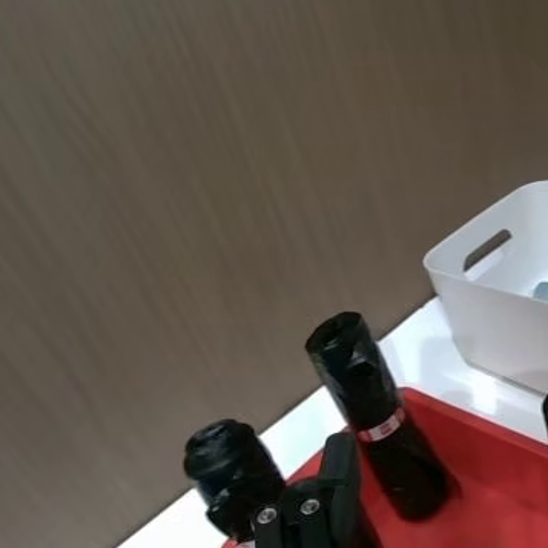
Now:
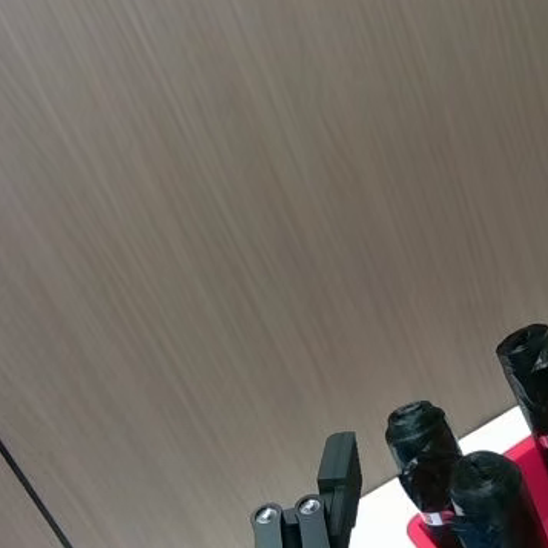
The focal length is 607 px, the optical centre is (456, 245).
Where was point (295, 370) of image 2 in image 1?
[48, 392]
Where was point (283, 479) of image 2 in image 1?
[44, 524]
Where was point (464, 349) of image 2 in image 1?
[260, 335]
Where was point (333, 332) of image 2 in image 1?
[97, 338]
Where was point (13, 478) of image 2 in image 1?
out of view
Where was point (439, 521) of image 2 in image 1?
out of view
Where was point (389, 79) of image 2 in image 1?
[145, 27]
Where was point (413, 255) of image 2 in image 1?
[193, 238]
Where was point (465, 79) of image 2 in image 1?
[242, 30]
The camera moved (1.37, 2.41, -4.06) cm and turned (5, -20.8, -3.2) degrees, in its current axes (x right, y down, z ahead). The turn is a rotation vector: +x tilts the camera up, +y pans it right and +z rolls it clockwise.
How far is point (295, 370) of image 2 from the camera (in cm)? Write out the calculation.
In image 1: (48, 392)
Lens distortion: too large to triangulate
Depth by eye ≈ 55.0 cm
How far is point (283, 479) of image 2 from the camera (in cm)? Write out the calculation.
In image 1: (44, 524)
Lens distortion: too large to triangulate
Depth by eye ≈ 55.7 cm
